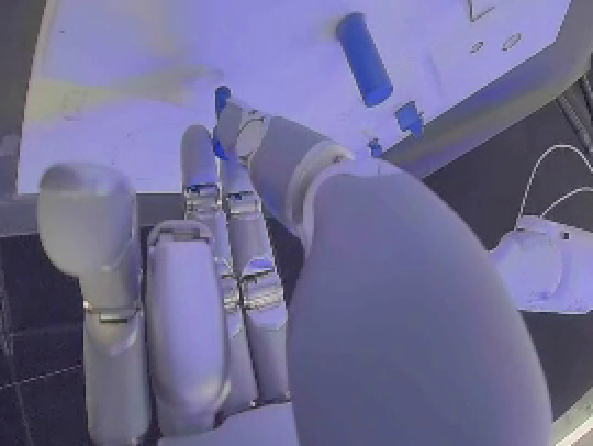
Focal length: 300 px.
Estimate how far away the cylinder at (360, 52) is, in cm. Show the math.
True span ≈ 4.3 cm
Edge pixels: (346, 15), (380, 101)
Span in the image = √((380 - 346)² + (101 - 15)²) = 92 px
Distance = focal length × true span / span in the image = 300 × 4.3 / 92 = 14.0 cm
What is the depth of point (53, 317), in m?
0.571
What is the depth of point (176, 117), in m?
0.172
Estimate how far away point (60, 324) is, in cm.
57.9
